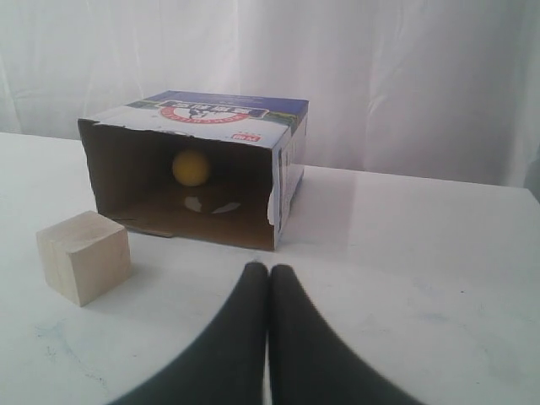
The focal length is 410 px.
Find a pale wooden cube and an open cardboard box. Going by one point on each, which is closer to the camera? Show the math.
Pale wooden cube: pixel (85, 256), depth ~ 39.5 cm
Open cardboard box: pixel (224, 114), depth ~ 55.9 cm
Compare the depths: 39.5 < 55.9
Closer to the camera: pale wooden cube
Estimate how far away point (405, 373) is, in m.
0.342
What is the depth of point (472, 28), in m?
0.680
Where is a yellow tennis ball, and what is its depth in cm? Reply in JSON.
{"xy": [191, 167], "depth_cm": 65.5}
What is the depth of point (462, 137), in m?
0.752
